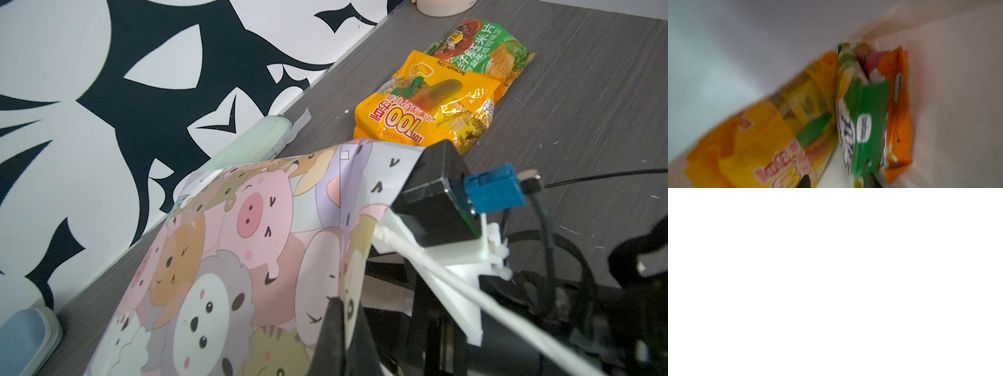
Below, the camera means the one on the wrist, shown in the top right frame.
TCP centering move for the green packet at (867, 124): right: 2.8 centimetres; up: 1.2 centimetres
distance from fingertips to the yellow-orange packet at (752, 158): 7.5 centimetres
approach-axis distance from the gripper tips to the green packet at (867, 124): 4.0 centimetres
